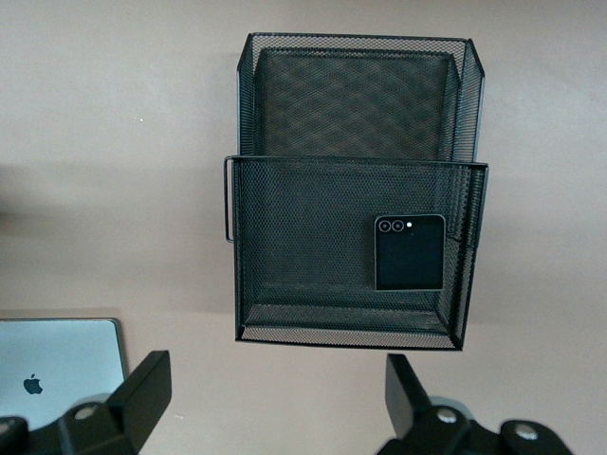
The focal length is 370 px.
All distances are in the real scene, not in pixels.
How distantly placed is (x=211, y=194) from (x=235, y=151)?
2.79 inches

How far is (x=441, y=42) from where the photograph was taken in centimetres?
41.2

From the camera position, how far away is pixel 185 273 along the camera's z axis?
549mm

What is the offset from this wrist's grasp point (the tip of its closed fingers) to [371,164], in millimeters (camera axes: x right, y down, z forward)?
(77, -125, 206)

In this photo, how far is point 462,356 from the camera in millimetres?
565

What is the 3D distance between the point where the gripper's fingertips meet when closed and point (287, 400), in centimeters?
48.2

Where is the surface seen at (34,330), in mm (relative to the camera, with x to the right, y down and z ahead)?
(-427, 160, 571)

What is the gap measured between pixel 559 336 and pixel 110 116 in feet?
2.389

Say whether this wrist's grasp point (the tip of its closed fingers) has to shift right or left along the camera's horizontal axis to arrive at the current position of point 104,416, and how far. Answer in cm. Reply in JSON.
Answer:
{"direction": "left", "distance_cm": 4.8}

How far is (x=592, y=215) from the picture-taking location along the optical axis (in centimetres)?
51.0

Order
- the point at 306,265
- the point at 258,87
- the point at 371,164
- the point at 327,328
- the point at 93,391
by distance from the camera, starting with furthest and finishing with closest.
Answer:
1. the point at 93,391
2. the point at 306,265
3. the point at 258,87
4. the point at 327,328
5. the point at 371,164

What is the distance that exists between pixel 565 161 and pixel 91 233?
681 millimetres

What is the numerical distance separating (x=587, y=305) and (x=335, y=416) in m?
0.421

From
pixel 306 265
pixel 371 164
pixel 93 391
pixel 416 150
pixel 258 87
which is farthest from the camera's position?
pixel 93 391

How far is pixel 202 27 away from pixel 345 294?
40.8cm

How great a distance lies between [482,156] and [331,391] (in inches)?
16.54

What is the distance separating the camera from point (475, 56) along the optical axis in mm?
375

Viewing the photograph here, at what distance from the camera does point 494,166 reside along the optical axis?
501mm

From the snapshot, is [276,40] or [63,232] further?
[63,232]

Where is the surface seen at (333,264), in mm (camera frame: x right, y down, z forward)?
(39, 51, 520)

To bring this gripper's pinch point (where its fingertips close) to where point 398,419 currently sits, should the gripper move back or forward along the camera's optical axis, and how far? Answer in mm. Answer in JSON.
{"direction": "back", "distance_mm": 36}

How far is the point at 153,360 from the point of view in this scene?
0.452 ft

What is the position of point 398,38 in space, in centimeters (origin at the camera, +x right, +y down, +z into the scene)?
(10.3, -21.2, 40.5)

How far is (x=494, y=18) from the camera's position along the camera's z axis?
0.461 meters

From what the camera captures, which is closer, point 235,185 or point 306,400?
point 235,185

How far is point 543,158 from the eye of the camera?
49.6 cm
